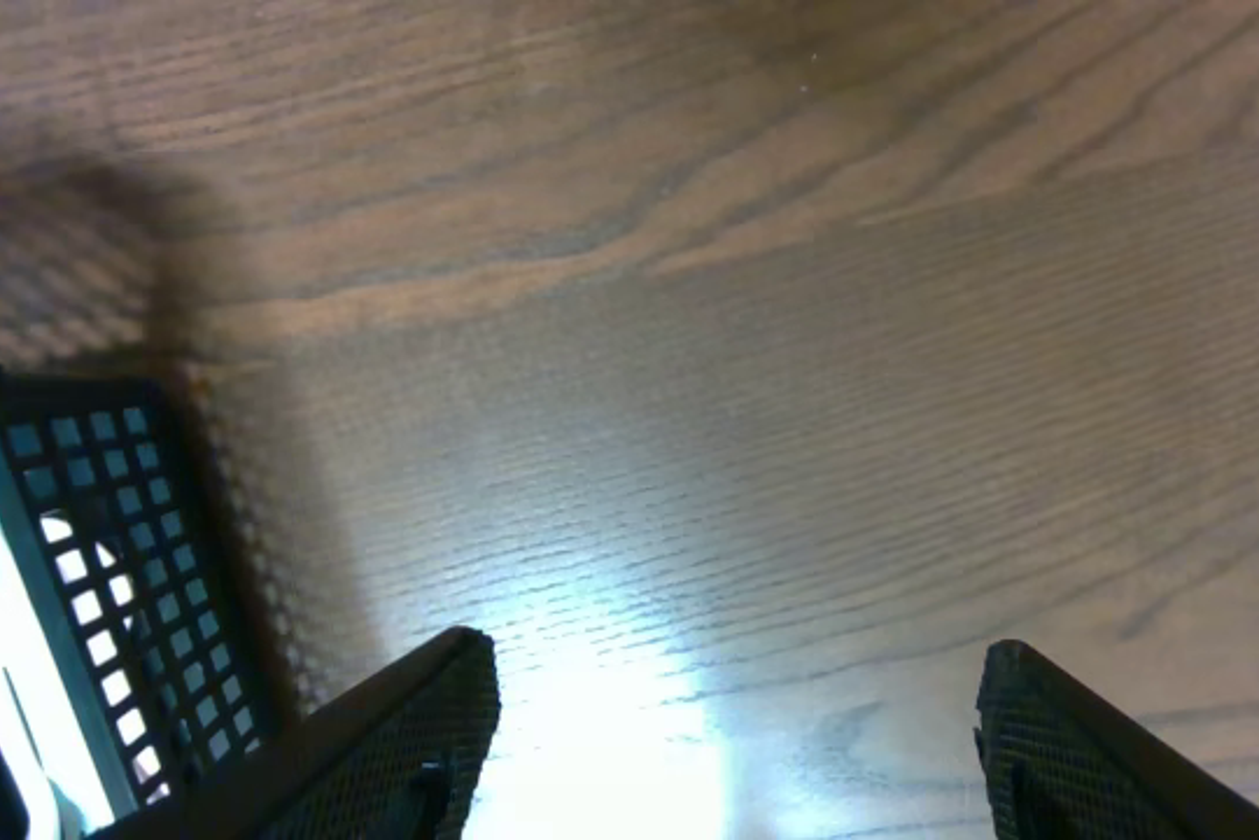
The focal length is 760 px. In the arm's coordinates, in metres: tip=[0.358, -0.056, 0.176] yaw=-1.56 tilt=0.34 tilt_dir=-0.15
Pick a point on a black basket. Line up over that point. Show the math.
Black basket: pixel (99, 500)
Going straight down, the gripper lands at: (706, 465)
Offset right in the image ≈ -0.181 m
Offset up in the image ≈ -0.003 m
Image right, in the arm's axes = (cos(yaw), sin(yaw)) = (cos(-1.56), sin(-1.56)) = (0.011, -1.000)
Image up, in the arm's axes = (-sin(yaw), cos(yaw)) = (1.000, 0.011)
Move = offset right · image right + offset up · image up = -0.181 · (0.011, -1.000) + (-0.003) · (1.000, 0.011) = (-0.005, 0.181) m
Target = tip + move = (0.358, -0.056) + (-0.005, 0.181) = (0.353, 0.125) m
Distance to move = √((-0.005)² + 0.181²) = 0.181 m
Lined up already (within 0.02 m)? 0.181 ≥ 0.02, so no
